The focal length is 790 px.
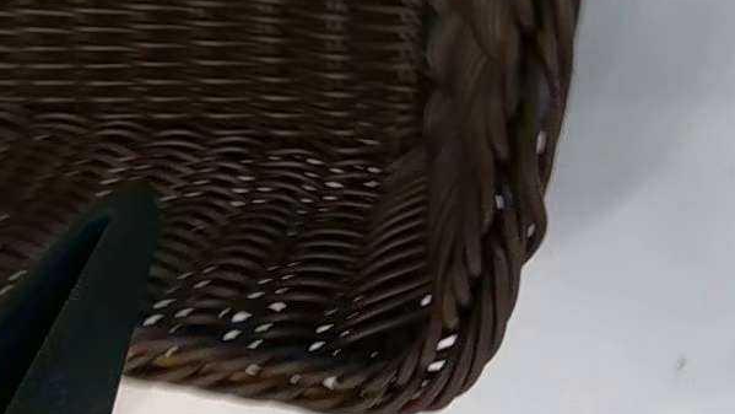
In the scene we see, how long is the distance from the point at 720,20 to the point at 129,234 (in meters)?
0.23

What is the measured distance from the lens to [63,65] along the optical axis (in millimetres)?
260

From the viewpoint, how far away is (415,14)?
9.34 inches

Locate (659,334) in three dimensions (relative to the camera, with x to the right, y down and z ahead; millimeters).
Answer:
(115, 50, 307)

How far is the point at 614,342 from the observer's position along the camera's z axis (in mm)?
312

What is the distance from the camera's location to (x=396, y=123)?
0.25 meters

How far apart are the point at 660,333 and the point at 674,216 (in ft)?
0.16

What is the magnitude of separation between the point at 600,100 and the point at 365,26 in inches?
3.72

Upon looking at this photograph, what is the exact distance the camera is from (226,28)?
0.25m

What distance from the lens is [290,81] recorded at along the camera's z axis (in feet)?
0.83

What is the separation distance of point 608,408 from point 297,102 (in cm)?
18.1

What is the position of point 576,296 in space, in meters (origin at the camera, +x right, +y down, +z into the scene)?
(0.082, 0.035, 0.310)

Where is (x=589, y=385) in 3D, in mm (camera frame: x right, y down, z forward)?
(91, 73, 320)

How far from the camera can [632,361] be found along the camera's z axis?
1.027ft

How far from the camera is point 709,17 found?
0.27 meters

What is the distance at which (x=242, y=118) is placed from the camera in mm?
258
